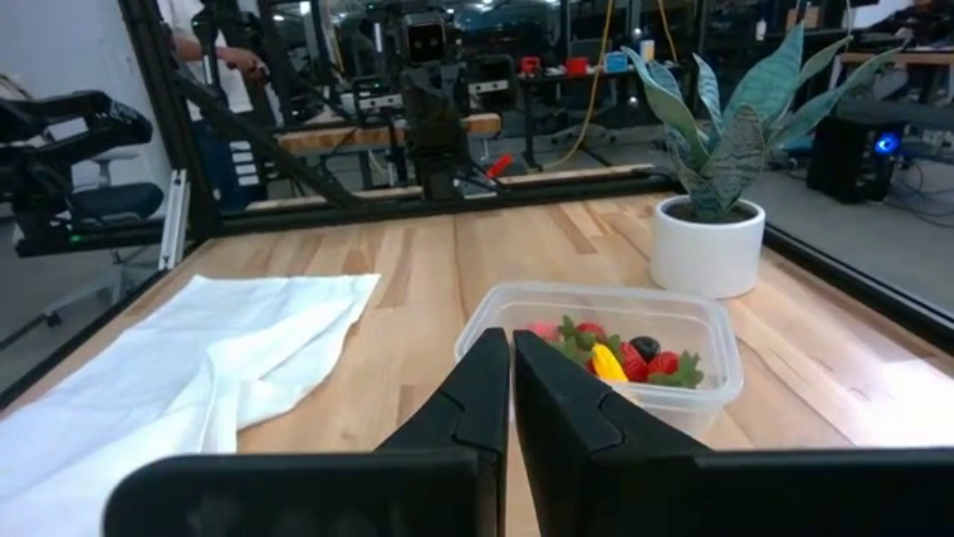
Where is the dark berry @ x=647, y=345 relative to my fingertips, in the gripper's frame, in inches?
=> Shift 4.6 in right, 4.9 in down and 8.8 in forward.
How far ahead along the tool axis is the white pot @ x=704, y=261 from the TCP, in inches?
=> I'd say 13.1 in.
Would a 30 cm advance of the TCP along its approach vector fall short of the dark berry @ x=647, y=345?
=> No.
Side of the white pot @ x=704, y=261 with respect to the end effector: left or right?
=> Hmm, right.
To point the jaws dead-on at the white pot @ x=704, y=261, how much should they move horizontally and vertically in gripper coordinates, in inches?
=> To line the gripper up with the white pot @ x=704, y=261 in its own frame, it should move 8.1 in right and 3.9 in down.
